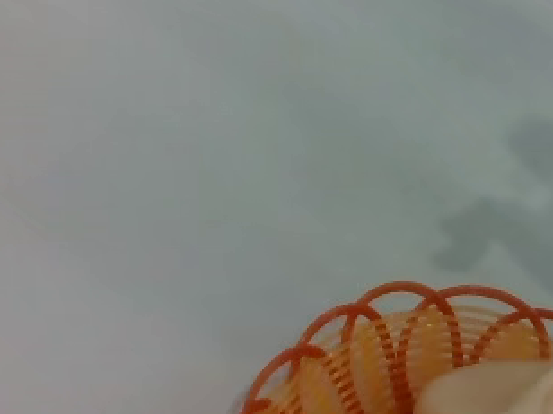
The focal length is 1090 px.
### Figure out whether pixel 345,221 or pixel 122,348 is nearer the camera. Use a full sentence.
Of pixel 122,348 and pixel 345,221, nearest the camera position is pixel 122,348.

### Figure out whether pixel 63,22 or pixel 458,373 is nearer the camera. Use a full sentence.
Of pixel 458,373 and pixel 63,22, nearest the camera position is pixel 458,373.

### Figure out whether pixel 176,219 or pixel 133,47 is nearer the camera. Use a full sentence.
Of pixel 133,47 and pixel 176,219, nearest the camera position is pixel 176,219.

### What is the distance between the camera and pixel 372,146? Use a full sentence.
Pixel 372,146 sits 531 mm from the camera.

